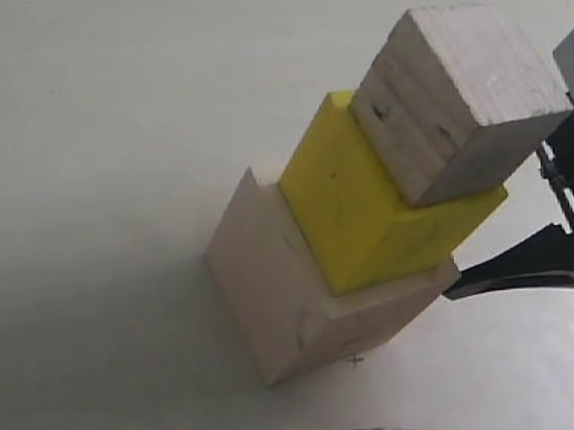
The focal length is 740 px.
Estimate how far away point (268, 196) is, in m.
0.327
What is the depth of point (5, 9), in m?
0.405
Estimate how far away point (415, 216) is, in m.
0.278
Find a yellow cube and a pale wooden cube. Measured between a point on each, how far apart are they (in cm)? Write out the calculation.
Yellow cube: at (366, 237), depth ~ 28.8 cm
Pale wooden cube: at (457, 101), depth ~ 24.4 cm
Difference in the image plane ~ 5.2 cm
Depth difference = 28.8 - 24.4 = 4.4 cm
Distance = sqrt(difference in the image plane**2 + depth difference**2) = sqrt(5.2**2 + 4.4**2) = 6.8 cm
